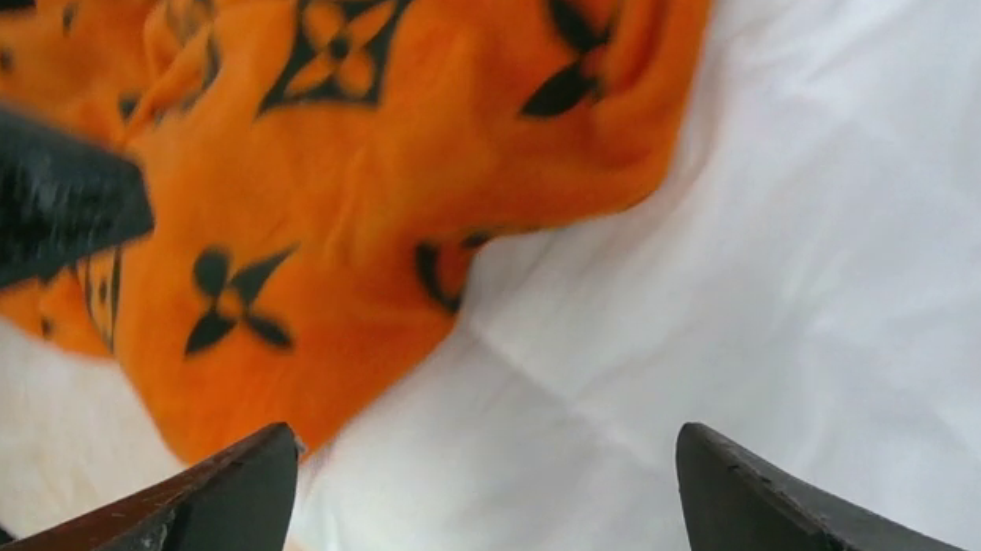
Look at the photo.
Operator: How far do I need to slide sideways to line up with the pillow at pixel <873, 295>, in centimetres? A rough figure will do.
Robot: right 12 centimetres
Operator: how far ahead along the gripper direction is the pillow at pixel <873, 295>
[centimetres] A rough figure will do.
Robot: approx. 6 centimetres
